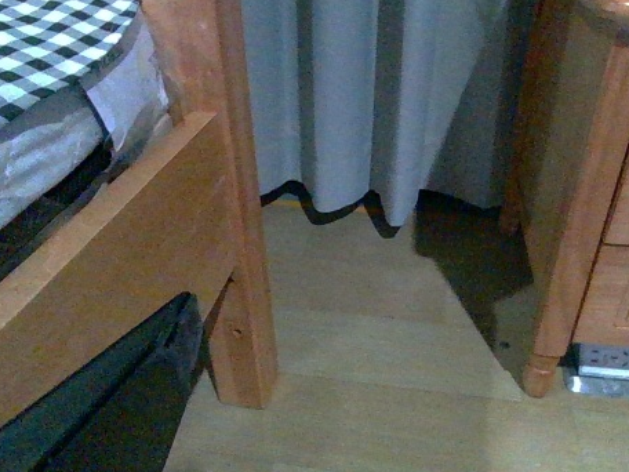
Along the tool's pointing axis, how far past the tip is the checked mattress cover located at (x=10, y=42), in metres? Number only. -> 0.245
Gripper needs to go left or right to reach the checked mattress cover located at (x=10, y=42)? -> left
